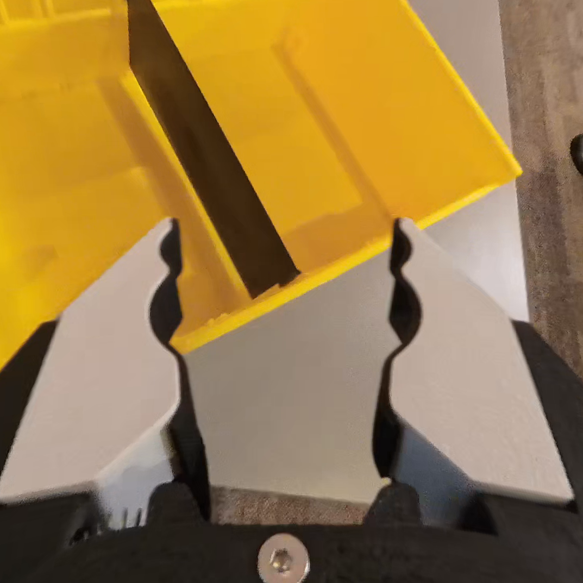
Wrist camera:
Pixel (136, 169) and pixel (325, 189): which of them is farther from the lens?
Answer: Of pixel (136, 169) and pixel (325, 189), the camera is farther from pixel (325, 189).
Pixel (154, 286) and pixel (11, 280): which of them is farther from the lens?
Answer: Of pixel (154, 286) and pixel (11, 280), the camera is farther from pixel (11, 280).
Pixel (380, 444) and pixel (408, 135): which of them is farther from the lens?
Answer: Of pixel (380, 444) and pixel (408, 135), the camera is farther from pixel (408, 135).
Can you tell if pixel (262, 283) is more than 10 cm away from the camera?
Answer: Yes.
